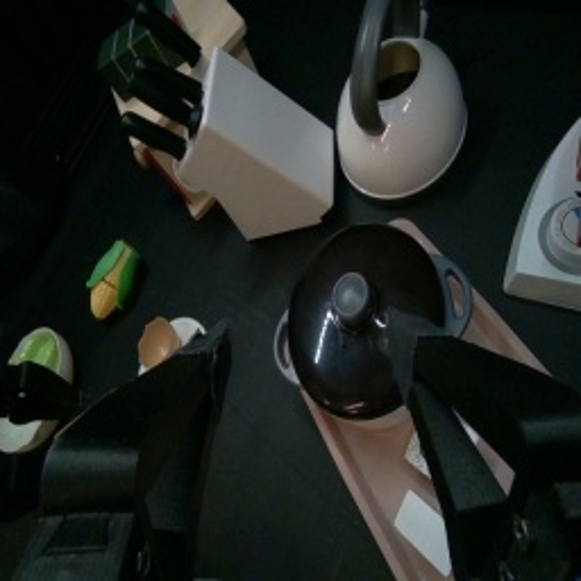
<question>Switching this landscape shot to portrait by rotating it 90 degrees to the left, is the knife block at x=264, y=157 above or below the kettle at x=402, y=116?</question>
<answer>Below.</answer>
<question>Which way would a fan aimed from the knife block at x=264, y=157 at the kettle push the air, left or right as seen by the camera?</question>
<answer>Right.</answer>
